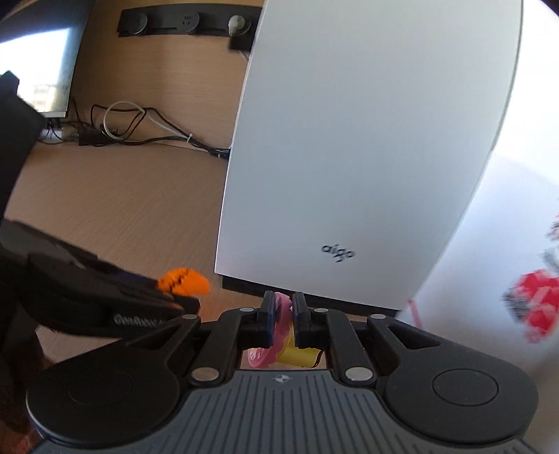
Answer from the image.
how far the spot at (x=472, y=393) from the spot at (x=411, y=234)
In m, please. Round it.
~0.21 metres
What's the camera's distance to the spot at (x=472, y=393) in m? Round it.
It's about 0.04 metres away.
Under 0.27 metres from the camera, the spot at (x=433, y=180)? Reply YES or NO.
YES
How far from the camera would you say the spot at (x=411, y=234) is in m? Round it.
Roughly 0.23 metres.
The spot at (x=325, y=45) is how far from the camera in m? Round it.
0.15 metres or so.
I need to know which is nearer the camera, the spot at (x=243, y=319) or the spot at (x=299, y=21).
The spot at (x=243, y=319) is closest.
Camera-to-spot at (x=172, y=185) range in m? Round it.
Maybe 0.42 metres.
